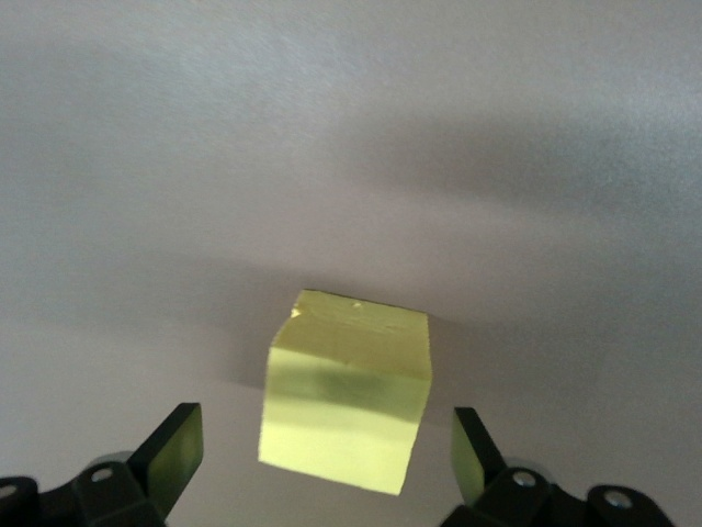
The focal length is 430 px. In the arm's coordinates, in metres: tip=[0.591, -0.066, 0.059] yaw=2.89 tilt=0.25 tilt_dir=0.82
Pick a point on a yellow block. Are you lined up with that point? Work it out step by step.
Yellow block: pixel (349, 367)
Where the gripper would land: (329, 421)
Error right in the picture: about 0.009 m
Error up in the picture: about 0.025 m
Picture right, in the arm's axes = (cos(yaw), sin(yaw)) = (cos(2.89), sin(2.89)) = (-0.969, 0.249)
Picture up, in the arm's axes = (-sin(yaw), cos(yaw)) = (-0.249, -0.969)
Move = error right * picture right + error up * picture up = 0.009 * (-0.969, 0.249) + 0.025 * (-0.249, -0.969) = (-0.015, -0.022) m
Target = tip + move = (0.591, -0.066) + (-0.015, -0.022) = (0.576, -0.088) m
Distance to move = sqrt((-0.015)^2 + (-0.022)^2) = 0.027 m
Lined up (within 0.02 m)? 0.027 >= 0.02, so no
